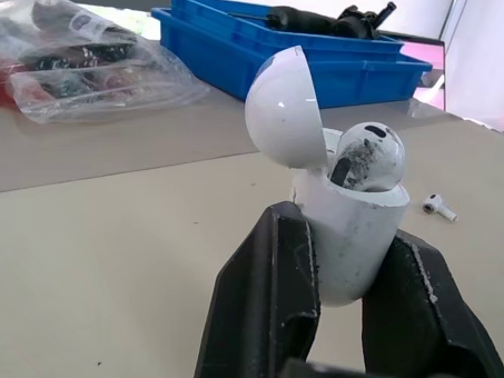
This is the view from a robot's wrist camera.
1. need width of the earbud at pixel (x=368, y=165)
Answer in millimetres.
12 millimetres
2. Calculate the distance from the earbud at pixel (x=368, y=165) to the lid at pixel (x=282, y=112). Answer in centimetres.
1.8 centimetres
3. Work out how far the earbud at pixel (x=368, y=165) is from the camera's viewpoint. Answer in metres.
0.079 metres
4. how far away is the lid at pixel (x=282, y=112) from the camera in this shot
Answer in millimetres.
73 millimetres
